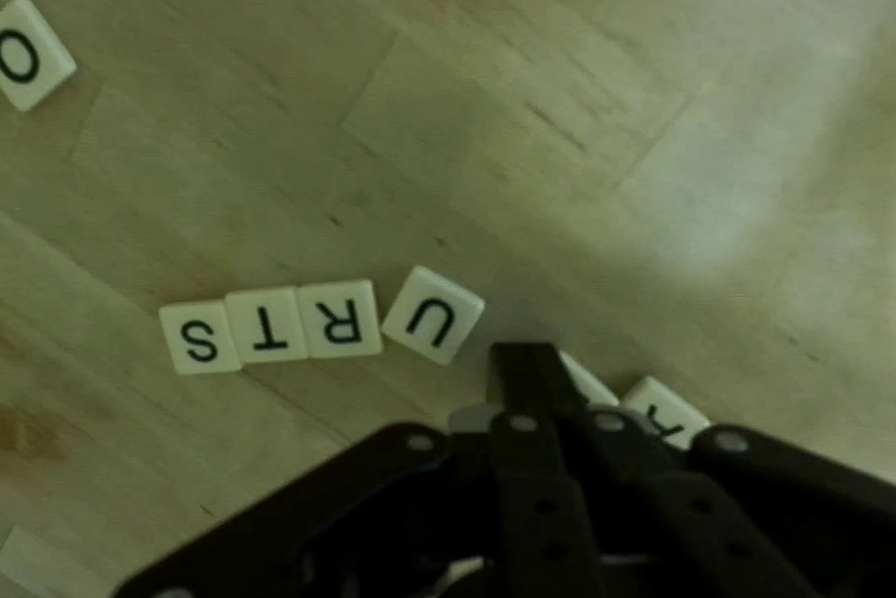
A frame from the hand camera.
(1) To grasp the tile at x=435, y=311, what opening width is needed?
Solution: about 1.9cm
(2) What distance is the tile at x=435, y=311 from the camera at?
Solution: about 17.1cm
